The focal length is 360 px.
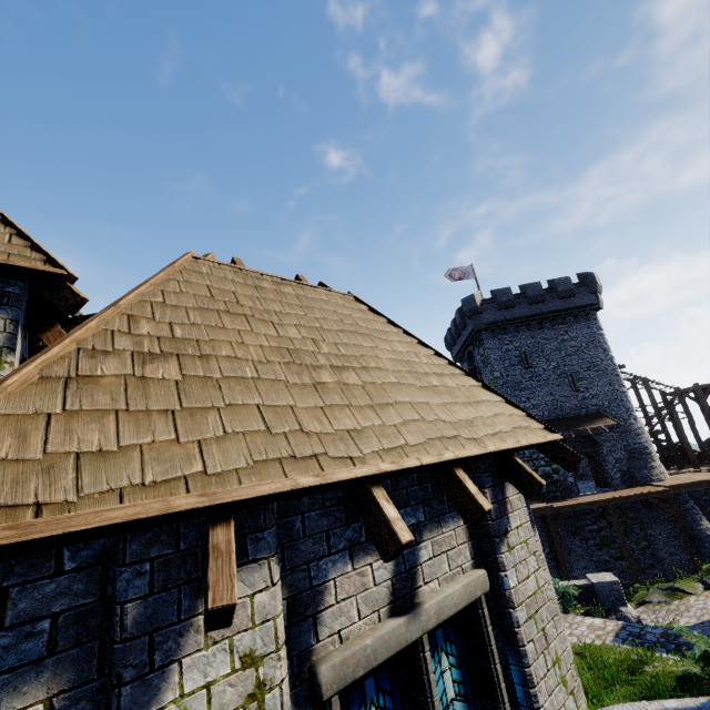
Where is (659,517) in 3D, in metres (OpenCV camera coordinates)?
(21.41, 11.42, 24.95)

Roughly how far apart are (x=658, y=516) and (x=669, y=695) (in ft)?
73.4

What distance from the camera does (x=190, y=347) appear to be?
3.24m

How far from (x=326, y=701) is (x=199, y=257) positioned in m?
4.91

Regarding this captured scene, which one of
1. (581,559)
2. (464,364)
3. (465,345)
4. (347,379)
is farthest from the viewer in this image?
(464,364)

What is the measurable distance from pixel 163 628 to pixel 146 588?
9.6 inches

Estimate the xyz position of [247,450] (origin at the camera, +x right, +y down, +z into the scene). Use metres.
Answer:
(-0.78, 0.70, 2.58)

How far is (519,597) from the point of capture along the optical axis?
4.20m

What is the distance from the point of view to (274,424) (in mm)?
2934

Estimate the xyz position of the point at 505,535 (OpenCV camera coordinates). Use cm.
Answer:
(187, 224, 441)

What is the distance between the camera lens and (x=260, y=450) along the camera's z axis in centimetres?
263

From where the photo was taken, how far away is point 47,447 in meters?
1.96

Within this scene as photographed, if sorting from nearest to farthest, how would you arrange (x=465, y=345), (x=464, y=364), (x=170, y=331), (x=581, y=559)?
(x=170, y=331) < (x=581, y=559) < (x=465, y=345) < (x=464, y=364)

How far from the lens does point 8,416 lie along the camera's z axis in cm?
202

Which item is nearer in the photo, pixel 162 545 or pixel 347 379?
pixel 162 545

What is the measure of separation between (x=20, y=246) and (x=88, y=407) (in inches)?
158

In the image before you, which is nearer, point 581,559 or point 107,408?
point 107,408

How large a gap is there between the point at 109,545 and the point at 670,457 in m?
44.2

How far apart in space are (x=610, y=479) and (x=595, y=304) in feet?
46.2

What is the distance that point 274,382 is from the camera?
11.4 feet

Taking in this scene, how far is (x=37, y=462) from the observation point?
6.20 ft

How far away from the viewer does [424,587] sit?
361cm

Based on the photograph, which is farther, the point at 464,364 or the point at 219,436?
the point at 464,364
